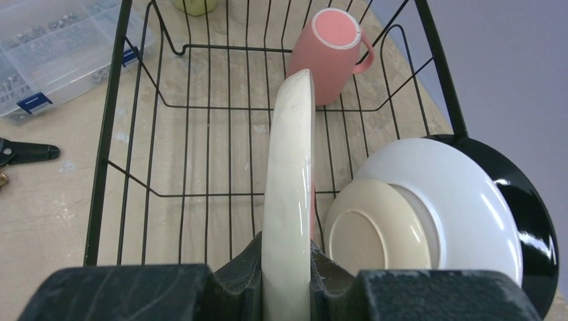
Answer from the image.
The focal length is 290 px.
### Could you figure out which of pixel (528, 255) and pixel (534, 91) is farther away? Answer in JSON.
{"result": "pixel (534, 91)"}

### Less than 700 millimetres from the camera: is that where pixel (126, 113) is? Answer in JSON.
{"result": true}

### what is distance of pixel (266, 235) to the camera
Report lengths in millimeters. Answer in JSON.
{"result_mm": 89}

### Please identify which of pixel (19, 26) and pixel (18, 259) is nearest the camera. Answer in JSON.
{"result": "pixel (18, 259)"}

